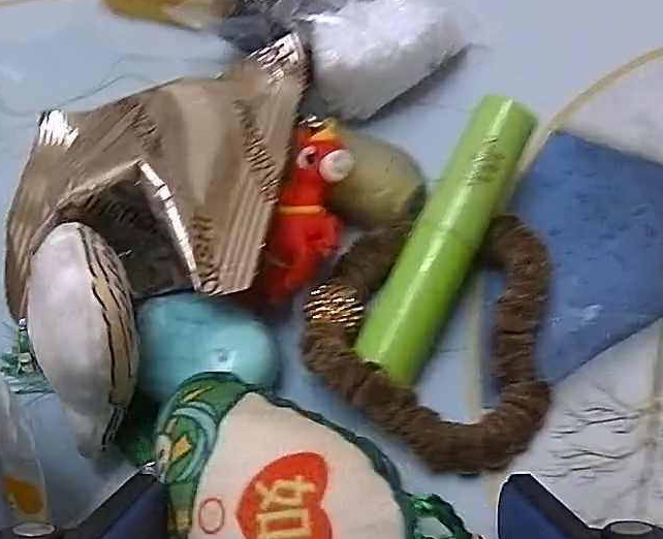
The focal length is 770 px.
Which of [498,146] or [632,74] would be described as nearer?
[498,146]

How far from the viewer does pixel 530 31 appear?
0.831 feet

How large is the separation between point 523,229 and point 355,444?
3.39 inches

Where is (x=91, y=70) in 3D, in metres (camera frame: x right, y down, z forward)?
(-0.096, -0.081, 0.295)

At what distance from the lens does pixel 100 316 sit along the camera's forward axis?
0.165 m

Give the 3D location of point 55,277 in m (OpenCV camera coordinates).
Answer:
(-0.063, 0.001, 0.170)

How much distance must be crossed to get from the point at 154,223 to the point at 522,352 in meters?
0.096

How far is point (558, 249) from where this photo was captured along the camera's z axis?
20.7 cm

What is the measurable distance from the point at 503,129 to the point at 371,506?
109 millimetres

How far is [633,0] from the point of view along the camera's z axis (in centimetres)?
25.2

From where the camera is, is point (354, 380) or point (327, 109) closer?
point (354, 380)

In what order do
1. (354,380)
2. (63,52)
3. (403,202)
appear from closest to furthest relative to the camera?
1. (354,380)
2. (403,202)
3. (63,52)

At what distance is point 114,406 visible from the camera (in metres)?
0.173

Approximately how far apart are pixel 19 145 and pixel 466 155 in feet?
0.592

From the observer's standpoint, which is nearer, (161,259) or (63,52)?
(161,259)

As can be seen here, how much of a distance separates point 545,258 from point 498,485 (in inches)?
2.25

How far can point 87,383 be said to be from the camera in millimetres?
167

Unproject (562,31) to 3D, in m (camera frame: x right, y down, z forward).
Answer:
(0.079, -0.083, 0.251)

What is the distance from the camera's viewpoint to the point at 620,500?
16.7 cm

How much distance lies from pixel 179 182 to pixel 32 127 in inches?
4.99

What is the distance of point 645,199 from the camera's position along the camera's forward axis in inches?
8.21

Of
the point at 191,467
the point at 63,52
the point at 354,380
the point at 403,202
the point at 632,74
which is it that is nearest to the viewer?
the point at 191,467

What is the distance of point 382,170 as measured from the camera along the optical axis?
209mm
